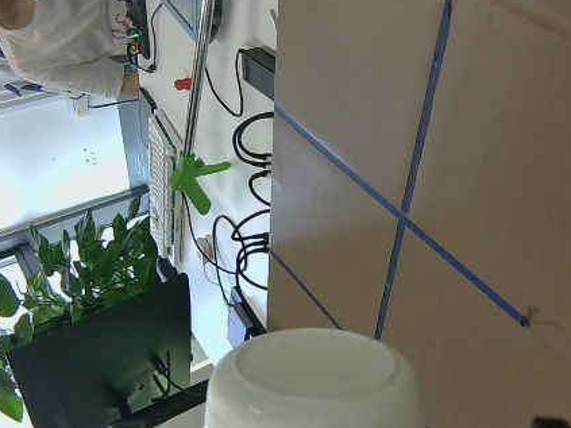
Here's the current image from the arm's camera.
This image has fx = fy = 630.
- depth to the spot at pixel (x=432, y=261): 60.5 cm
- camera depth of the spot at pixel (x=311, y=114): 69.9 cm
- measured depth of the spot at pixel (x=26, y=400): 105.4 cm
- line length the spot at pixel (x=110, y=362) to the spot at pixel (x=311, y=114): 65.7 cm
